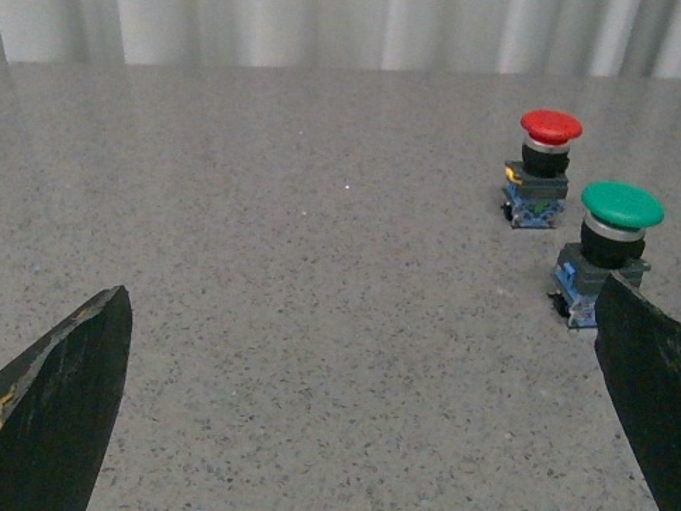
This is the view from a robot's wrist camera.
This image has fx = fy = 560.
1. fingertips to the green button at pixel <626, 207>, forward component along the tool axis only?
15.5 cm
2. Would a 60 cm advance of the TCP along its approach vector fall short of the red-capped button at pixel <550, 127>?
no
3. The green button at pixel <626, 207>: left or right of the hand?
right
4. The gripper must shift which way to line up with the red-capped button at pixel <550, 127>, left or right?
right
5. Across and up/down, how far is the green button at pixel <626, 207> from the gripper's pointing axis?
right 15.2 cm / down 8.0 cm
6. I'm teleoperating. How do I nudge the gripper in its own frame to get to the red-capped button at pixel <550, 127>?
right 15.0 cm / down 7.9 cm / forward 24.7 cm
